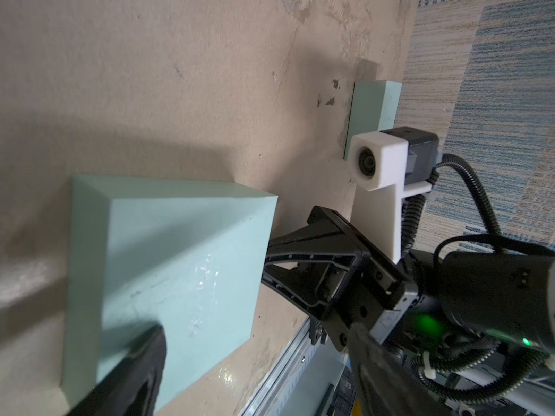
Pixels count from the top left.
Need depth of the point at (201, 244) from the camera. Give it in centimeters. 9.5 centimeters
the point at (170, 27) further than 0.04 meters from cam Yes
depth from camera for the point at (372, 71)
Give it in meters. 0.321 meters
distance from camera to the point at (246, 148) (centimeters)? 15.4 centimeters
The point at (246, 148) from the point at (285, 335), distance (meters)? 0.242 meters
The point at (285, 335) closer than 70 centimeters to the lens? Yes
